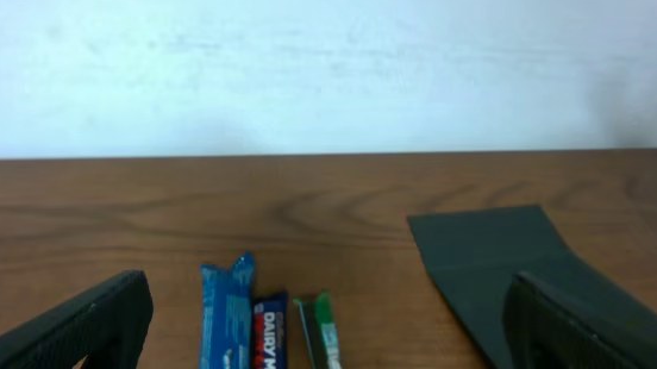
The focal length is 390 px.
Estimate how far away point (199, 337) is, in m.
0.373
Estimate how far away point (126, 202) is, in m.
0.470
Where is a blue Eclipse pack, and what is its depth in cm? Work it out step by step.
Position in the image: (227, 283)
Edge pixels: (203, 310), (251, 311)
Apparent size = √((251 - 203)² + (311 - 310)²) = 48 px
Physical size ≈ 4.3 cm
Distance from the camera = focal length · physical size / apparent size = 390 · 4.3 / 48 = 34.9 cm
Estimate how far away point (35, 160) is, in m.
0.499
